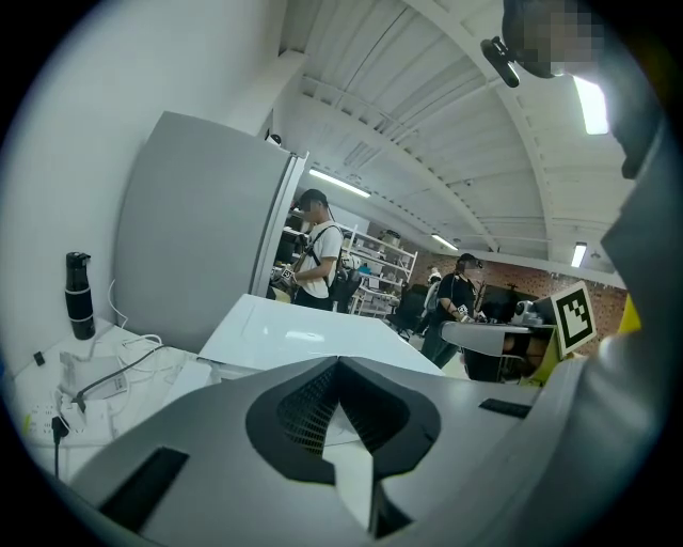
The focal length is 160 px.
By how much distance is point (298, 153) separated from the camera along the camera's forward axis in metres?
2.62

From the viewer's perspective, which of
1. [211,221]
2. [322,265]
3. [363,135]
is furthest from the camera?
[363,135]

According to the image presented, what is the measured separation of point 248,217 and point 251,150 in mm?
226

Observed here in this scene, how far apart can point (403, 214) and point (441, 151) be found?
217.8 centimetres

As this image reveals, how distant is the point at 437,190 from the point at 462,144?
944 millimetres

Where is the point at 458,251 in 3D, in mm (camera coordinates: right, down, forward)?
(3173, -613, 3826)

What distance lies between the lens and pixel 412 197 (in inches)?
115.90

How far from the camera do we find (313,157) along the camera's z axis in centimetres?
266.3

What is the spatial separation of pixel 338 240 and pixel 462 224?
3481 millimetres

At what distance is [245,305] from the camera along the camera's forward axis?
1.135 ft

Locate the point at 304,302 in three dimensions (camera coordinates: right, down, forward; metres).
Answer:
(-0.306, 0.237, 1.292)

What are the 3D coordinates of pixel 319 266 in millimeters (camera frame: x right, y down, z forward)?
(-165, -55, 1179)

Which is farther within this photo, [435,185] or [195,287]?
[435,185]

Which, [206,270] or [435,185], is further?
[435,185]

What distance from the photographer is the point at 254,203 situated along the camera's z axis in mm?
456

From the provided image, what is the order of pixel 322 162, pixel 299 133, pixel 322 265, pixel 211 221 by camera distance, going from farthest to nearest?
pixel 322 162
pixel 299 133
pixel 322 265
pixel 211 221

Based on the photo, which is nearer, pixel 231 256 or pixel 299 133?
pixel 231 256

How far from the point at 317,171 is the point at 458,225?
3.31 meters

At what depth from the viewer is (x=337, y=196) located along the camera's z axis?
3.49m

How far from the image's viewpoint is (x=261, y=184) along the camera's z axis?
0.45 meters

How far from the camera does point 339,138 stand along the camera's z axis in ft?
6.42

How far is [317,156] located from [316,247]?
244.2cm

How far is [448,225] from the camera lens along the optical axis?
3483 millimetres
